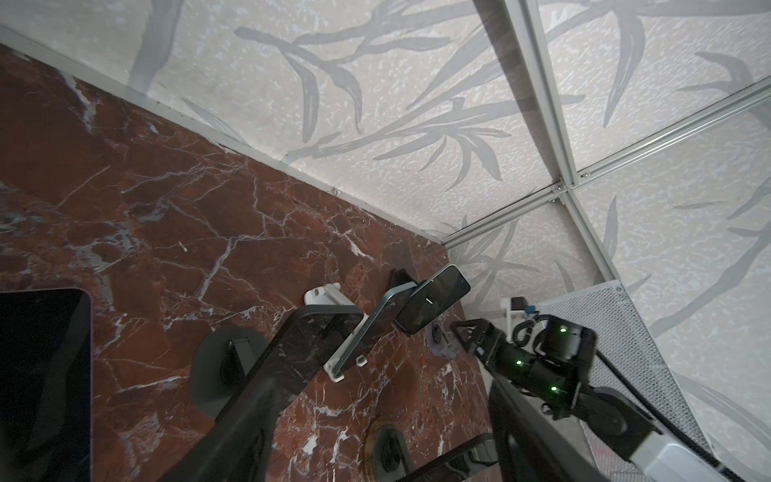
The straight-line distance between the gripper tips and the phone at pixel (448, 286) is 41.6 centimeters.
